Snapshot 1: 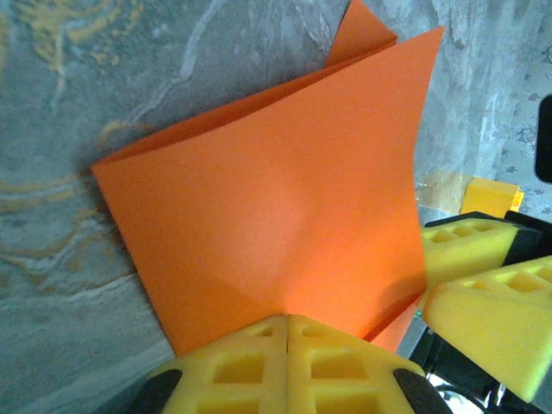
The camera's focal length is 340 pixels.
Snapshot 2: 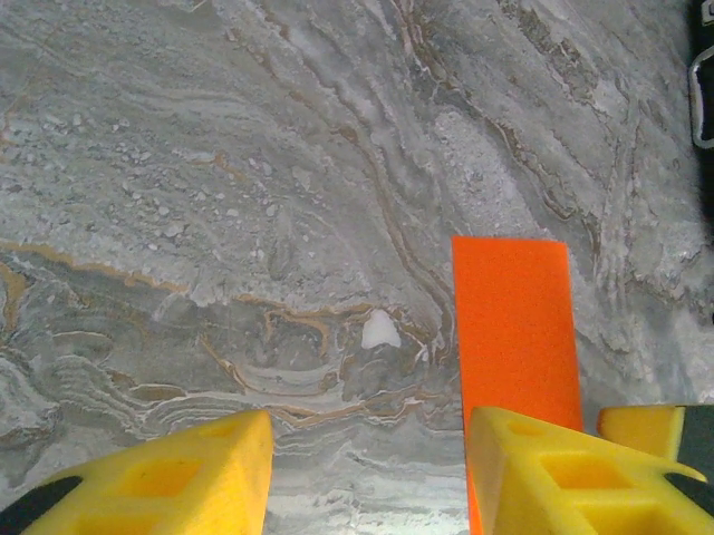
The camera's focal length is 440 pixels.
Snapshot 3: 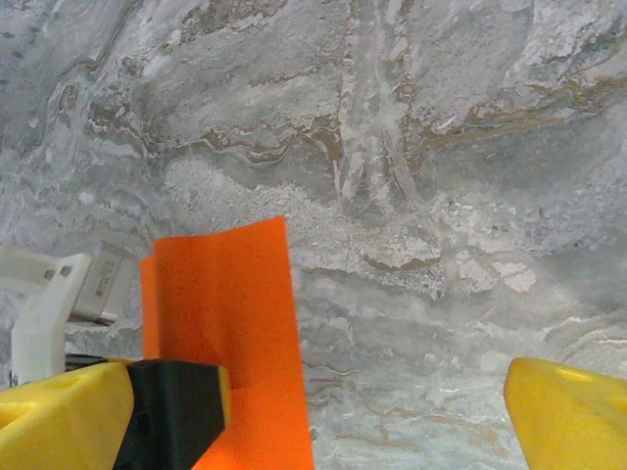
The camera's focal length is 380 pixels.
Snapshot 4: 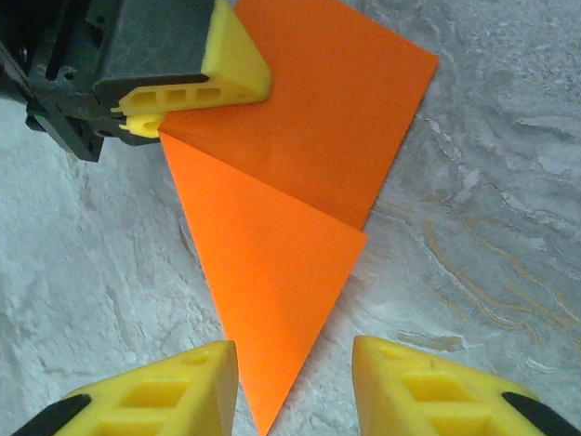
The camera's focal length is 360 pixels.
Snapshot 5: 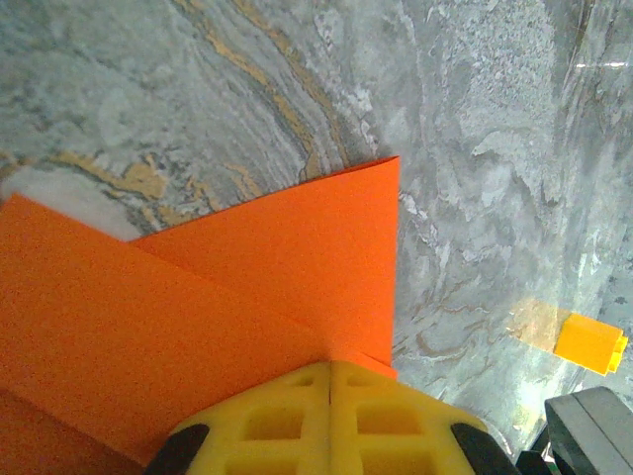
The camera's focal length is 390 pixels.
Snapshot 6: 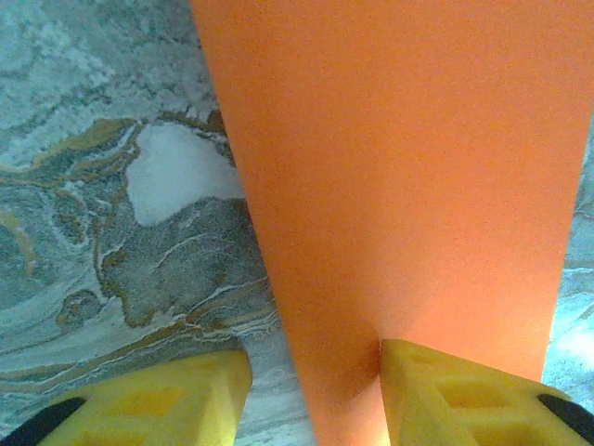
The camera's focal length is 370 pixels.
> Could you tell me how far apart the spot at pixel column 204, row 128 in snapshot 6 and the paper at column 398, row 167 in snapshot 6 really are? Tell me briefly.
41 mm or so.
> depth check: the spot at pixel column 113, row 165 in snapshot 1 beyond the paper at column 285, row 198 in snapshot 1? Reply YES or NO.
NO
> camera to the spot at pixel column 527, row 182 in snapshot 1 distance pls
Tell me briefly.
Roughly 545 mm from the viewpoint.
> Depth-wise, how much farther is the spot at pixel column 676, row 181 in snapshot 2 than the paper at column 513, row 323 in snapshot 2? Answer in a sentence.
It's 152 mm farther away.
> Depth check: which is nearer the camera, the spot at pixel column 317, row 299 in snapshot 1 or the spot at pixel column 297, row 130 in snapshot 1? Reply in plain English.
Should be the spot at pixel column 297, row 130 in snapshot 1.
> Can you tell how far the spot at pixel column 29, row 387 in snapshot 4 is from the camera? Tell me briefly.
Roughly 215 mm from the viewpoint.
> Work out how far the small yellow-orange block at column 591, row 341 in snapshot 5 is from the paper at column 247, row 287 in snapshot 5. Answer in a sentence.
I'd say 347 mm.
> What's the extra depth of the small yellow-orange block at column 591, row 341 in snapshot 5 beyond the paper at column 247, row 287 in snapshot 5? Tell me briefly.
About 246 mm.
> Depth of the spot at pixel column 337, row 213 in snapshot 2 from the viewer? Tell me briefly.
Depth: 193 mm.
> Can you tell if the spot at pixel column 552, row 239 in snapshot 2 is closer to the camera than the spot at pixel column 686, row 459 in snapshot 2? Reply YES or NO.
NO
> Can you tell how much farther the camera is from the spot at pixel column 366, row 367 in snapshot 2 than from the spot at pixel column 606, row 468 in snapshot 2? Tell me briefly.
Around 126 mm deeper.
